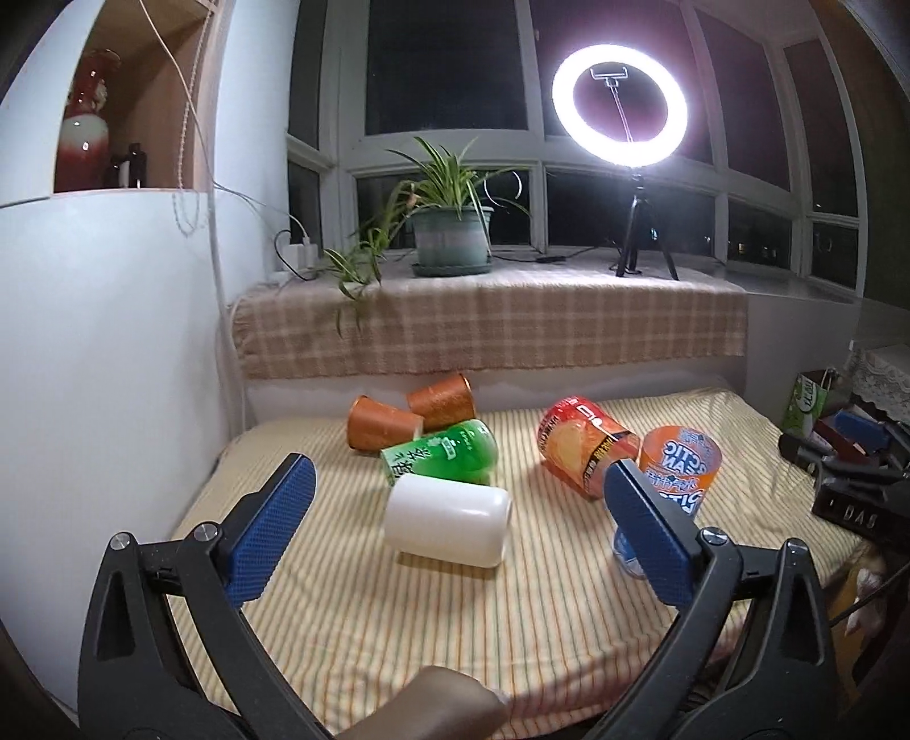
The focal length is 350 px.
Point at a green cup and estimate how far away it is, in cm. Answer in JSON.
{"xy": [462, 453], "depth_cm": 35.3}
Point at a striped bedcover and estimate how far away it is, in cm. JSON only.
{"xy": [554, 628], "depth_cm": 20.2}
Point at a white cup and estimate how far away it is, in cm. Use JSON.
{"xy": [434, 517], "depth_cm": 25.5}
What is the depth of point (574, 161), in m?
1.075
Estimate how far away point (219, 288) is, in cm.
47.5
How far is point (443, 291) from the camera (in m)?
0.492
